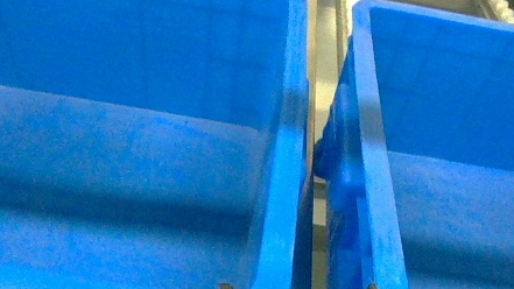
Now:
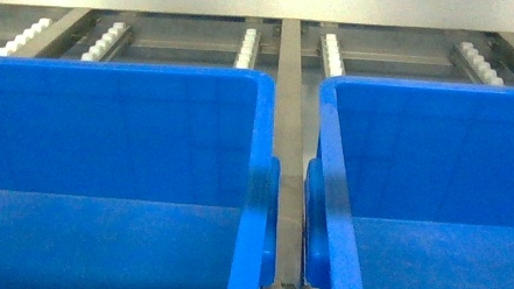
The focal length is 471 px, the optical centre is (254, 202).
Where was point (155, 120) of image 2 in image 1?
[175, 26]
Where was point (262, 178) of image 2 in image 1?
[297, 100]
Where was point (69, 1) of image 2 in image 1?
out of view
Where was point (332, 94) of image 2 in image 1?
[366, 19]
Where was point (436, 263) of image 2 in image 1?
[437, 199]
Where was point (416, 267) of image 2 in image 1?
[418, 201]
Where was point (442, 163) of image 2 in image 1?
[459, 101]
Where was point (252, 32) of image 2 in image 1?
out of view
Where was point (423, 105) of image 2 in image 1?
[453, 39]
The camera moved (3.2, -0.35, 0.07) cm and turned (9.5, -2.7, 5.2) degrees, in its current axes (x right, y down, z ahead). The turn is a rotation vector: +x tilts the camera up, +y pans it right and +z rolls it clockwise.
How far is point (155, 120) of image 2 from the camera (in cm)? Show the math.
Same point in image 1: (175, 26)
Lens distortion: small
Without the rotation = (175, 26) rotated by (-9.5, 2.7, -5.2) degrees = (189, 118)
Parallax in x = 189 - 155 = 34 px
Pixels from centre = 189 - 254 = -65 px
Depth = (focal length * move right - pixels from centre * move ahead) / parallax = (471 * 3.2 - (-65) * 0.07) / 34 = (1507.2 - (-4.55)) / 34 = 1511.75 / 34 = 44.5 cm
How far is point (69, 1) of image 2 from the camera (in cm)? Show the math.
Same point in image 1: out of view, so can't triangulate
Estimated depth: about 101.7 cm
